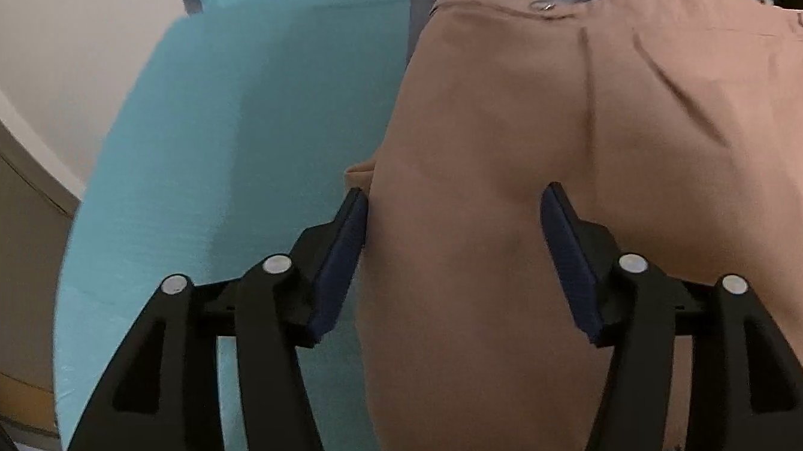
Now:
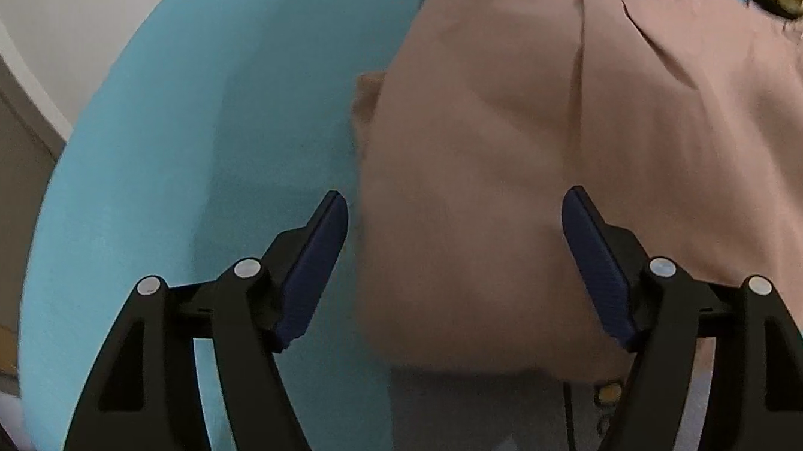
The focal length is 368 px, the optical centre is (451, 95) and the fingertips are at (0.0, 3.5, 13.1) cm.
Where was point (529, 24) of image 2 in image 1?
[529, 71]
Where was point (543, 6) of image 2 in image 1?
[542, 48]
